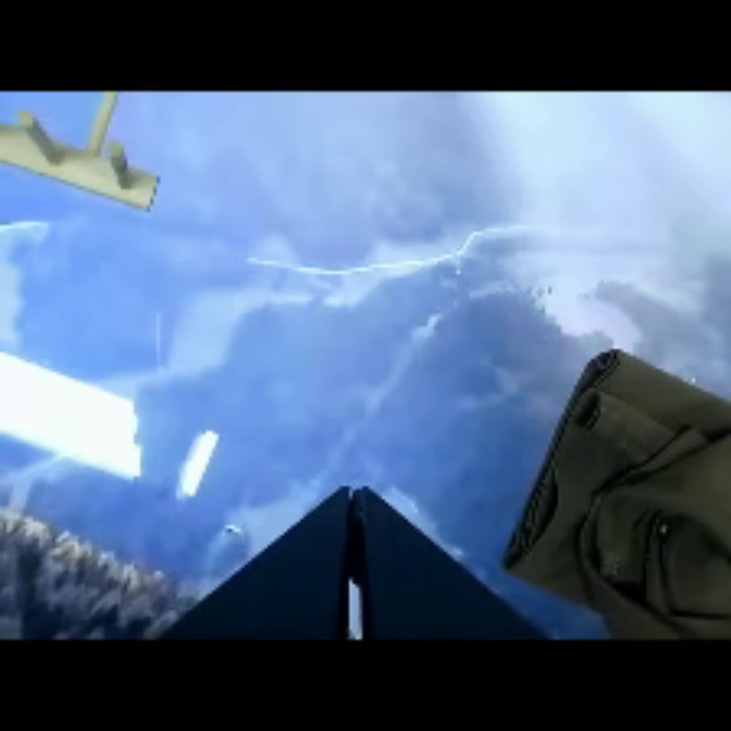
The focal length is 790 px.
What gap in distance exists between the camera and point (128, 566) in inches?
19.17

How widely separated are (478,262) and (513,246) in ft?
0.094

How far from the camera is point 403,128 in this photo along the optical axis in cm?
52.4

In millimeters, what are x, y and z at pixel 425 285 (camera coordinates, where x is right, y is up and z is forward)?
(57, 65, 534)

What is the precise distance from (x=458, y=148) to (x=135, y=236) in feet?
0.732

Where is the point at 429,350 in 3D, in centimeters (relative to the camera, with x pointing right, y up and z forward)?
(6.0, 2.0, 53.4)

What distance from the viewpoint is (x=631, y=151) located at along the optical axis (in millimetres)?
557

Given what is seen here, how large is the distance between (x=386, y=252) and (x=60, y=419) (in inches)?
9.27

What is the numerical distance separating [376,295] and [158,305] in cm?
14.3

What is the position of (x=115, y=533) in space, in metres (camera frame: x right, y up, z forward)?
(-0.140, -0.095, 0.485)

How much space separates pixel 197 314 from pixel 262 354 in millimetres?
49

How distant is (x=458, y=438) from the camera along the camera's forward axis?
535 millimetres

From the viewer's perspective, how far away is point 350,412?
0.522 meters

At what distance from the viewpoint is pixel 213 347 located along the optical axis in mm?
504

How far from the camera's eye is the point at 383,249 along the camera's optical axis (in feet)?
1.729

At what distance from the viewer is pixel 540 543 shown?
52.1 centimetres

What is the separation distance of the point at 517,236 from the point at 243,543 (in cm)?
27.9

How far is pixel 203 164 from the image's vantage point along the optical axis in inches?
19.70
